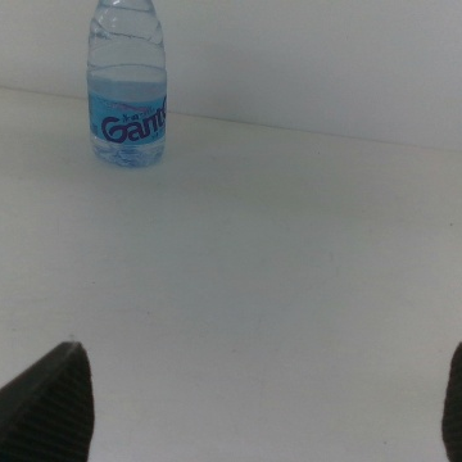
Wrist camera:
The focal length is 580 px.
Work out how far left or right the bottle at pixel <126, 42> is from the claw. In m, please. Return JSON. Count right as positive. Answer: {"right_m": -0.097}
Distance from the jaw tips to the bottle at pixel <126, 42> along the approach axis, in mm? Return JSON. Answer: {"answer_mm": 381}
